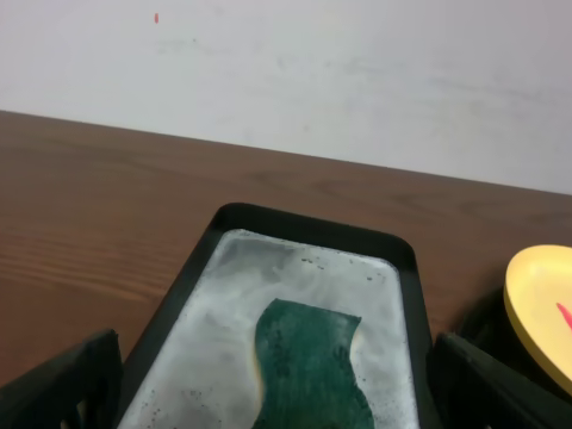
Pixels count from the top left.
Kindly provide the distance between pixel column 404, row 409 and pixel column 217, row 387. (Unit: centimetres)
12.0 centimetres or so.
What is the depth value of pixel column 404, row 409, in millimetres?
248 millimetres.
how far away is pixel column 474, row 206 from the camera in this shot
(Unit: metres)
0.538 metres, roughly.
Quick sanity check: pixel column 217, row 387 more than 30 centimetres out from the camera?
No.
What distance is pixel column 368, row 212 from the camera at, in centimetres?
Maybe 48.1 centimetres.
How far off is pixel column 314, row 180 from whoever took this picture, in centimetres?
It's 52.8 centimetres away.
